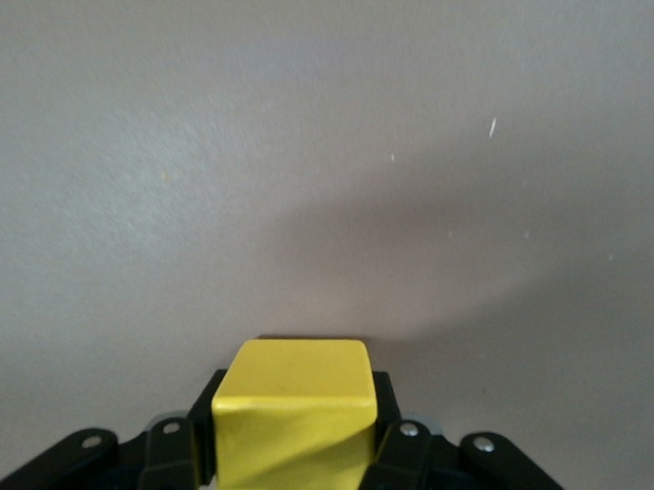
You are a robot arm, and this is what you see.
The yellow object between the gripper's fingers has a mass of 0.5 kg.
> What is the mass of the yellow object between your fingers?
The yellow object has a mass of 0.5 kg.
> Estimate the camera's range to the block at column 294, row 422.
It's about 12.0 cm away.
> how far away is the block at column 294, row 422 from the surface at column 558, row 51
Estimated: 16.1 cm.
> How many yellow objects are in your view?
Just one.
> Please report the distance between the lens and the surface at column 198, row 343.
Somewhere near 17.4 cm.
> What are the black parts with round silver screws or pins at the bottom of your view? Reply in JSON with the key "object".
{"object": "gripper fingers"}
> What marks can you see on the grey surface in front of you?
The grey surface has a few tiny pale specks scattered on it.
